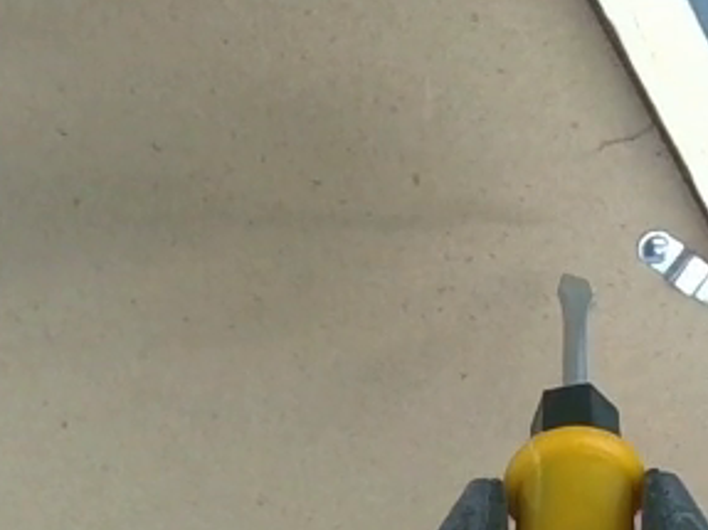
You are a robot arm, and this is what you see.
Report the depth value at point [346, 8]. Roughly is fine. 22 centimetres.
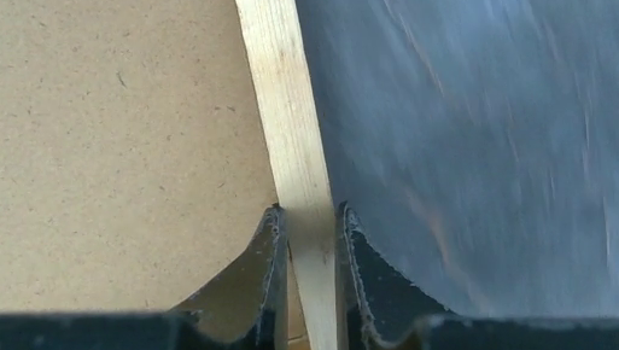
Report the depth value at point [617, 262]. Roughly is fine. 19 centimetres.
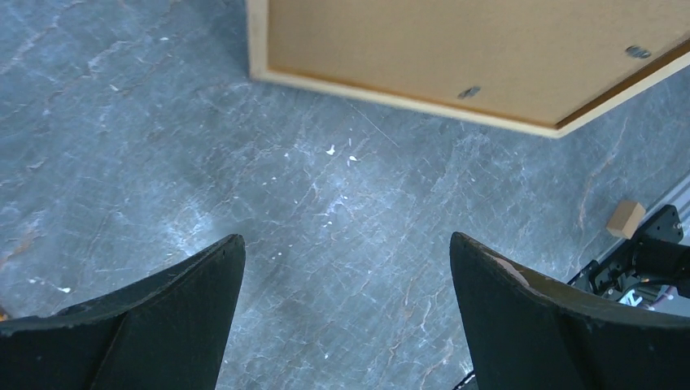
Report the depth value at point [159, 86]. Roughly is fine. 31 centimetres.
